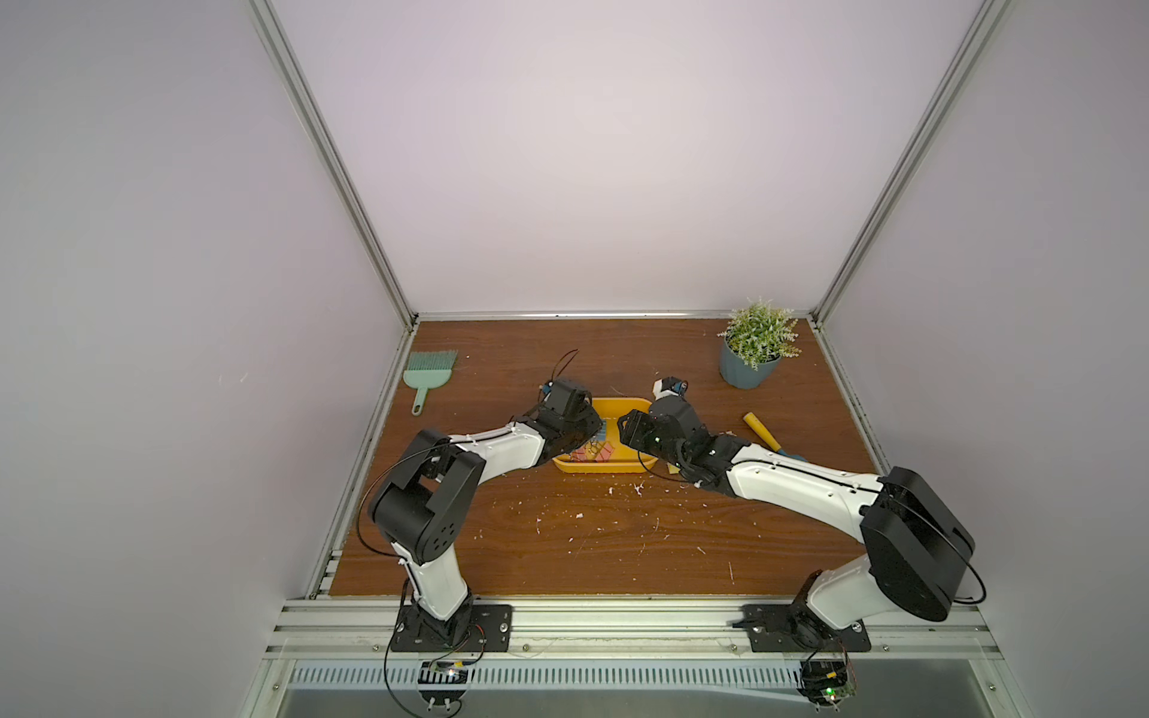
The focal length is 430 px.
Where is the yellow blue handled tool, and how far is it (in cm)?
(750, 419), 99.9 cm
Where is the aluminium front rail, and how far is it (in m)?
(624, 624), 0.762 m
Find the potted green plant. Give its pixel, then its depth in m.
(757, 336), 0.957 m
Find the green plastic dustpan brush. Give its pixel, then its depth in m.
(426, 370), 1.122 m
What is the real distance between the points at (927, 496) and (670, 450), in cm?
33.0
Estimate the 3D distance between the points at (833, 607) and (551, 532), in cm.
48.7
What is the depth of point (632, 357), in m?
1.144
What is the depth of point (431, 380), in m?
1.104
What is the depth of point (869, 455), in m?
0.975
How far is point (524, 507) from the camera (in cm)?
88.9
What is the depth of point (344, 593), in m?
0.802
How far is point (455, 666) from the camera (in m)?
0.722
